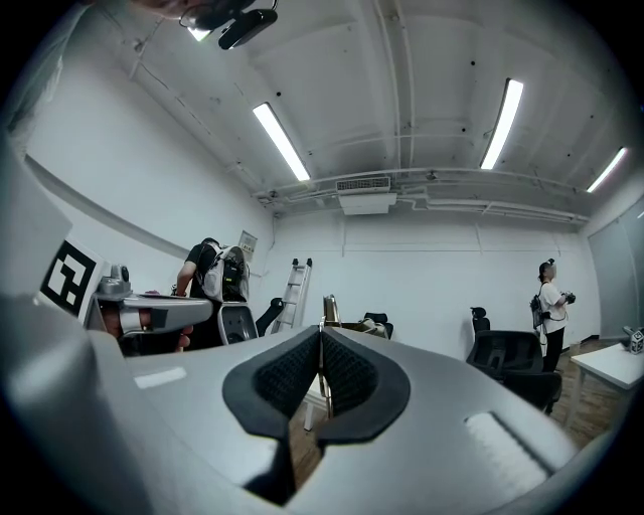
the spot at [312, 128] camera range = 9ft.
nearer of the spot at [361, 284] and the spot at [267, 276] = The spot at [361, 284].
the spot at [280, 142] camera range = 8ft.
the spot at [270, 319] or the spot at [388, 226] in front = The spot at [270, 319].
